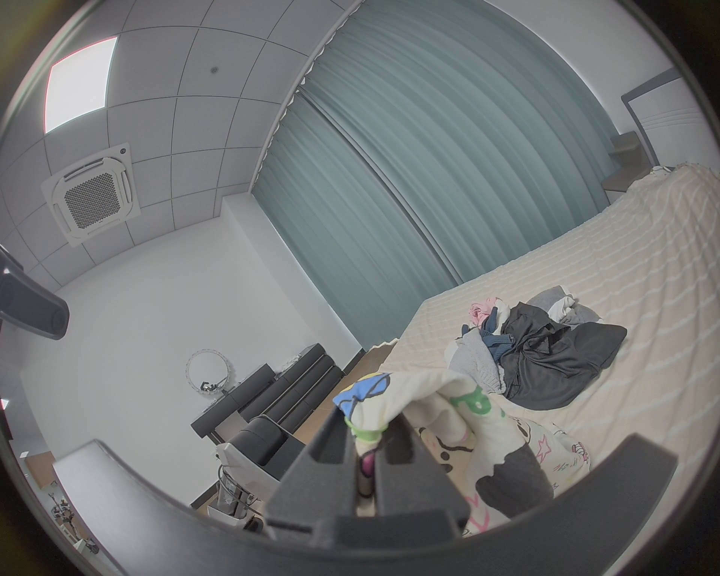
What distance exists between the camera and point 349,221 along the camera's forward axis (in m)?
1.879

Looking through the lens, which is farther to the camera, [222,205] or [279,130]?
[222,205]

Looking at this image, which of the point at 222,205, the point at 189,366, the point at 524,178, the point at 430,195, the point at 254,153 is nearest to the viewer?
the point at 524,178

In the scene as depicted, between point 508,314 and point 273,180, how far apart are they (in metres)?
2.732

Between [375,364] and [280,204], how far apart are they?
7.572ft

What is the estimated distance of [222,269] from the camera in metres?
2.243

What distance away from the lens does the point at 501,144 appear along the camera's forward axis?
3.010ft

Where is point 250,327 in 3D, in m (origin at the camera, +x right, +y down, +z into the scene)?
(-1.343, 0.486, 2.187)

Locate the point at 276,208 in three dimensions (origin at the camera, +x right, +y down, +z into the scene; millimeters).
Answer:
(-1117, -1077, 2378)

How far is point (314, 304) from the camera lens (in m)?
2.487

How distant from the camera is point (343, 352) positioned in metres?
2.469

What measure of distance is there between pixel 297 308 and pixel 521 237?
92.67 inches

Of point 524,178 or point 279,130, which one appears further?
point 279,130

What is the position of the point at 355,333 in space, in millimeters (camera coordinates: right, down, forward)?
(-54, 612, 2590)

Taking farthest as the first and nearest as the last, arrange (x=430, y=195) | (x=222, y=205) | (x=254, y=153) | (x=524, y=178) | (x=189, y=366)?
(x=222, y=205), (x=254, y=153), (x=189, y=366), (x=430, y=195), (x=524, y=178)

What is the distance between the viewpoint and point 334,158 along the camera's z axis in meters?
1.627

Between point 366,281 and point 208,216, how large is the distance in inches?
98.22

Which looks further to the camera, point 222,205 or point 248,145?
point 222,205

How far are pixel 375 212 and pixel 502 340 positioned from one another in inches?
59.43

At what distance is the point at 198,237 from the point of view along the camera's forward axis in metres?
2.166

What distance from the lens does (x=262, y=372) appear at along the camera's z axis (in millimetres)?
1779

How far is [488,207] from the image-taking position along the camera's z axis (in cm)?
116.3

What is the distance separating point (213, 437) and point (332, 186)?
2708mm
